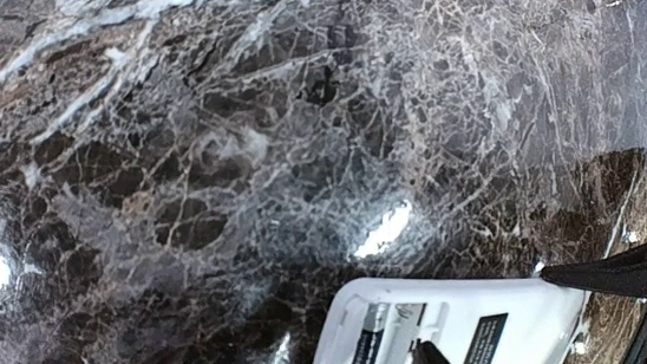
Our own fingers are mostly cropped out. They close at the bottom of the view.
Q: how far sideways is the battery at (367, 348) from the tool tip
Use millimetres. No need to be exact. Format: JSON Count right as positive.
A: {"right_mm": 11}
Q: Distance the end effector must still advance to come level with the battery at (367, 348)? Use millimetres. No need to be exact. Format: JSON
A: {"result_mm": 13}
